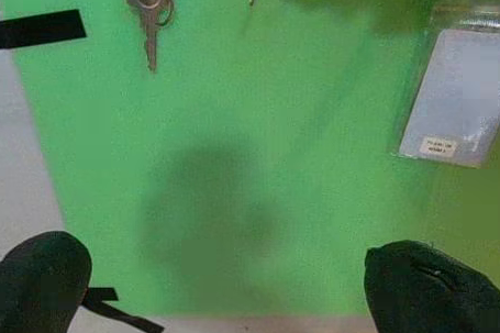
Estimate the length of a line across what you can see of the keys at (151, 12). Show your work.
True span ~ 2.1 cm
Endpoints: (138, 17), (173, 6)
Span in pixels = sqrt((173 - 138)**2 + (17 - 6)**2) = 37 px
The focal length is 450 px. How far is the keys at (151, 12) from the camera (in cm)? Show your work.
Distance from the camera = focal length * true span / span in pixels = 450 * 2.1 / 37 = 25.5 cm
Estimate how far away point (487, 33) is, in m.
0.245
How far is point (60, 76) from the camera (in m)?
0.285
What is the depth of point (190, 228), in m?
0.347
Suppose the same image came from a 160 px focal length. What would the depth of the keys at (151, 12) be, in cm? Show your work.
Distance from the camera = focal length * true span / span in pixels = 160 * 2.1 / 37 = 9.1 cm
